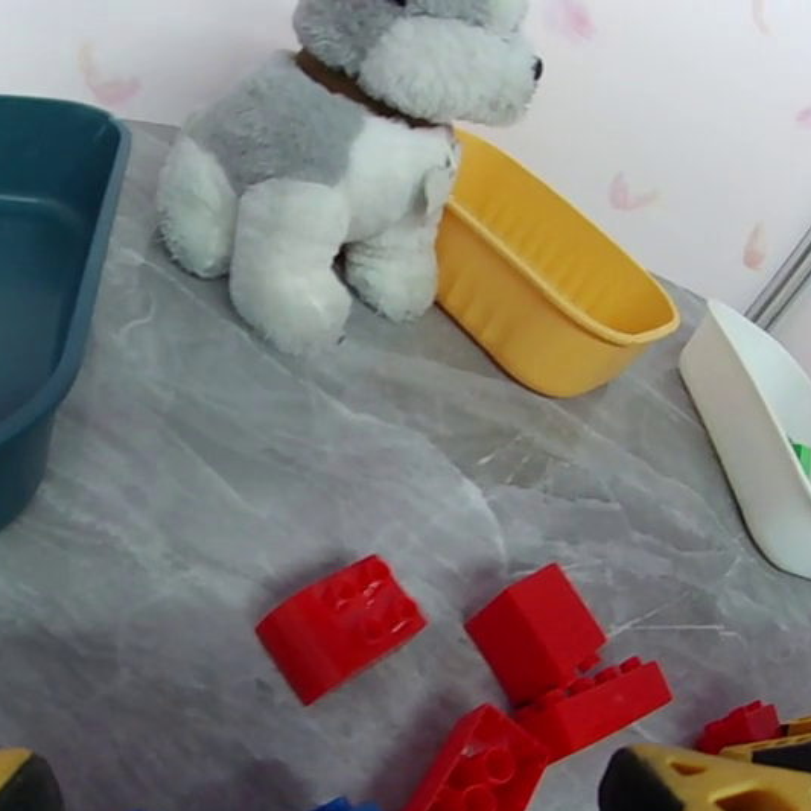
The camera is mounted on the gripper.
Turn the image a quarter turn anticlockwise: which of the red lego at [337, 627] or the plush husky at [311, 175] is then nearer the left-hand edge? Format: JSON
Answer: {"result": "the plush husky"}
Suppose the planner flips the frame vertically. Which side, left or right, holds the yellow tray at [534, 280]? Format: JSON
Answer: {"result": "right"}
